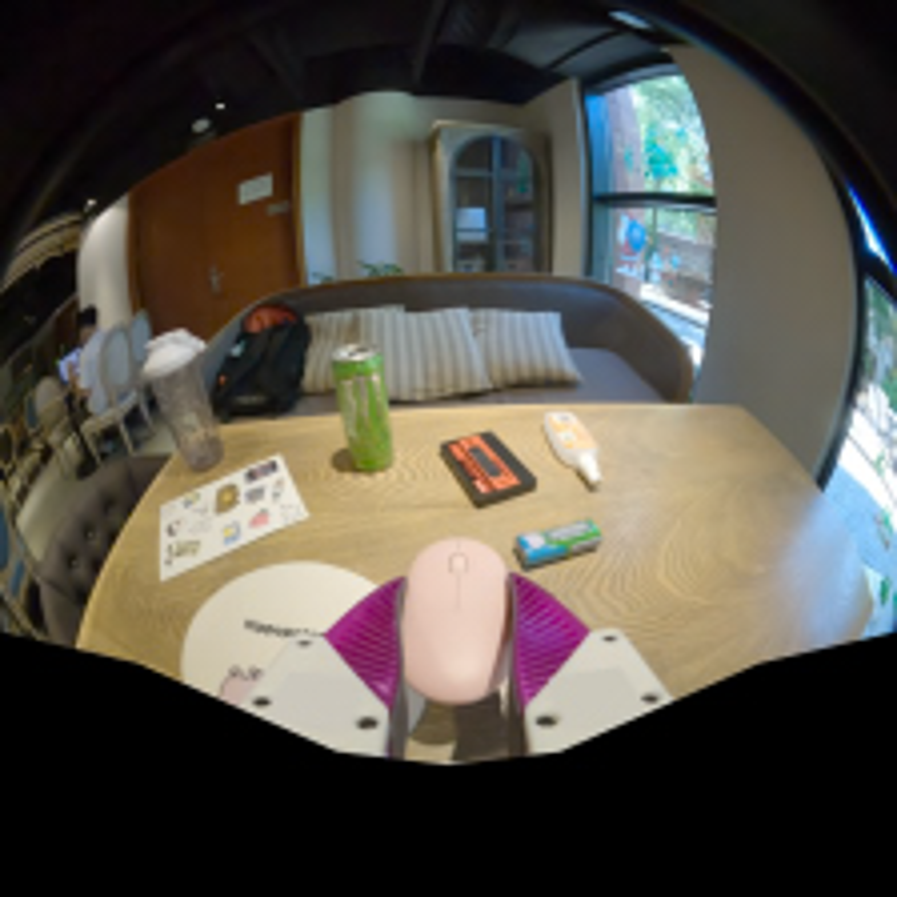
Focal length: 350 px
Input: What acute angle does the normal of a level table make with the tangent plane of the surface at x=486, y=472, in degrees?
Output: 90 deg.
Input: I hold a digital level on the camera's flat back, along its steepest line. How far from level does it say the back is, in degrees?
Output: 55 deg.
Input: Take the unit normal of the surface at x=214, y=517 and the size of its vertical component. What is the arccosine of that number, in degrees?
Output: 1 deg.
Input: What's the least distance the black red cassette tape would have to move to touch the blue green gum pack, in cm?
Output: 6.5 centimeters.
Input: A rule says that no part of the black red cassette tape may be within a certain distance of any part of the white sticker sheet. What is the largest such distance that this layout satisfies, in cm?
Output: 17.6 centimeters.
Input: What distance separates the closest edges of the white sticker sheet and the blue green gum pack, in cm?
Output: 23.0 centimeters.
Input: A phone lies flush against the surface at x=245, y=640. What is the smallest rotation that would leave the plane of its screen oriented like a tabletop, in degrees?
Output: 1 deg.
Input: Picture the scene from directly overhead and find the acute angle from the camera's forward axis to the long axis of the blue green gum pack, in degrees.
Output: 80 deg.
